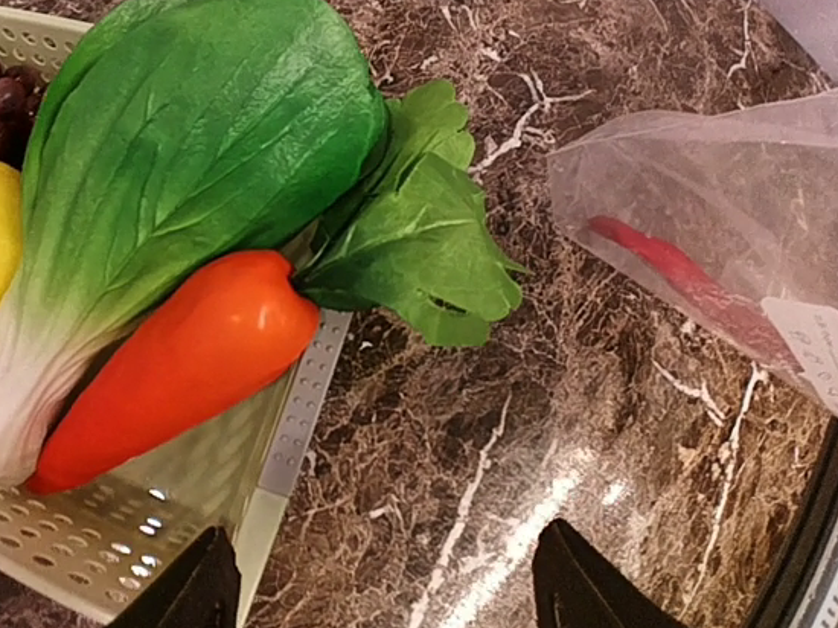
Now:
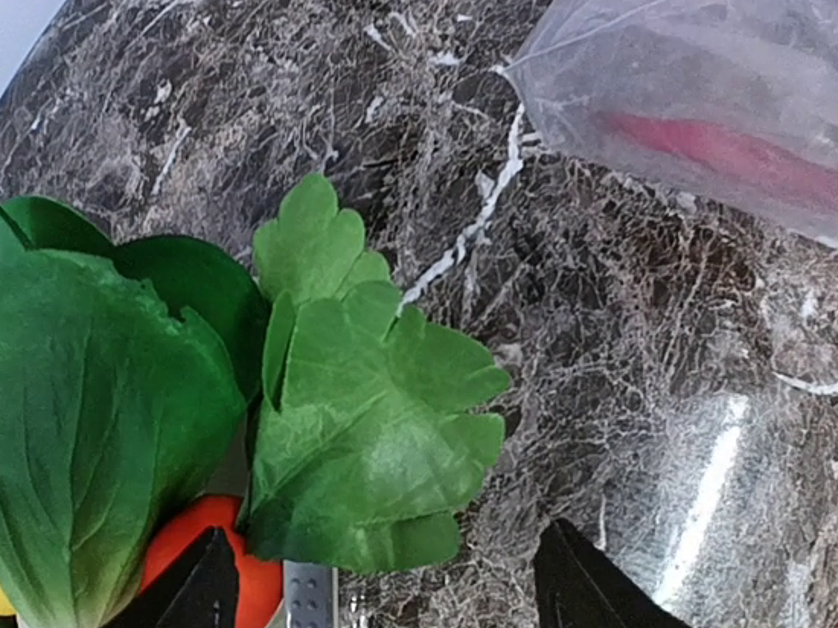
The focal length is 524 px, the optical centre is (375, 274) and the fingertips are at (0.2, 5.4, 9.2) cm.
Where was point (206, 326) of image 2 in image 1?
[382, 110]
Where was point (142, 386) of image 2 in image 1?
[318, 123]
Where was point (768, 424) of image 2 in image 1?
[639, 393]
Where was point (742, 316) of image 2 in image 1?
[639, 309]
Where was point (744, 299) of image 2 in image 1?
[643, 299]
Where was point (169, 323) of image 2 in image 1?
[365, 93]
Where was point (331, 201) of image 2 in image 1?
[450, 95]
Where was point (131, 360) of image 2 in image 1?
[326, 100]
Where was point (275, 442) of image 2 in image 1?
[380, 214]
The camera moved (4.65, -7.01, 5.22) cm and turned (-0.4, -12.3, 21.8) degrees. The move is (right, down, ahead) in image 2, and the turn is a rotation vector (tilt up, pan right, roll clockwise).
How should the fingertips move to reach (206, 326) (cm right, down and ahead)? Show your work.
In image 1: (382, 110)
Lens distortion: small
Corrected for the turn = (382, 110) rotated by (0.4, 12.3, -21.8) degrees = (430, 92)
Parallax in y = 92 - 326 = -234 px
Pixels from centre = 92 - 274 = -182 px
Depth = (focal length × move down - pixels from centre × move ahead) / parallax = (524 × (-7.01) - (-182) × 5.22) / (-234) = (-3673.24 - (-950.04)) / (-234) = -2723.2 / (-234) = 11.6 cm
Right of the camera ≈ -3.9 cm
Down from the camera ≈ 1.2 cm
Offset = (right, down, depth) - fingertips = (-3.9, 1.2, 11.6) - (0.2, 5.4, 9.2) = (-4.1, -4.2, 2.4) cm
Is that point where the fingertips would close? no
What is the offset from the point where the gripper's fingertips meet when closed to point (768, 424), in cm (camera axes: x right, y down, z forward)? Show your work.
In image 1: (639, 393)
Lens distortion: too large to triangulate
Depth by eye ≈ 17.6 cm
Right of the camera ≈ 17.1 cm
Down from the camera ≈ 6.5 cm
Offset = (right, down, depth) - fingertips = (17.1, 6.5, 17.6) - (0.2, 5.4, 9.2) = (16.9, 1.1, 8.4) cm
Is that point where the fingertips would close? no
